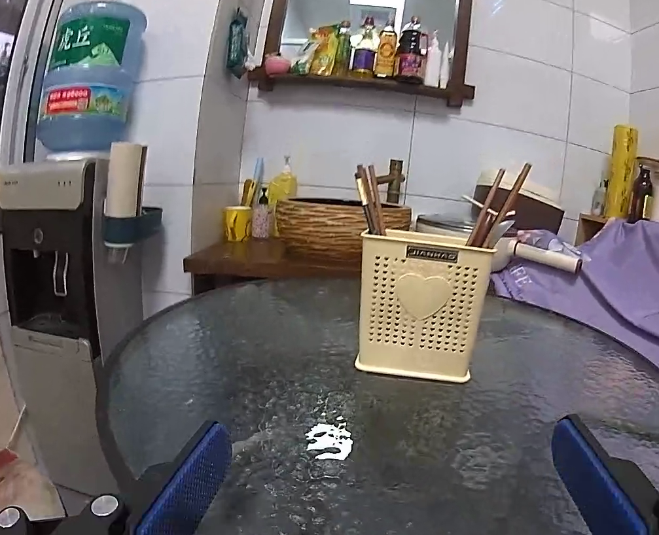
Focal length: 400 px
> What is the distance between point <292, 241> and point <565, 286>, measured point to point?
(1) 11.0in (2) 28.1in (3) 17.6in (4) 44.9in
(2)
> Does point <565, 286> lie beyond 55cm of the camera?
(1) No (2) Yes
(2)
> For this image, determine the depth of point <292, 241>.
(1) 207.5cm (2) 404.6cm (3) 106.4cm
(3)
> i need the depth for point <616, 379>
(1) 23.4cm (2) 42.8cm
(2)
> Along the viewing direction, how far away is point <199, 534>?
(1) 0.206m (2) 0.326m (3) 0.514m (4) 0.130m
(1)
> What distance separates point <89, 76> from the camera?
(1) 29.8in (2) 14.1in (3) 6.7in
(1)
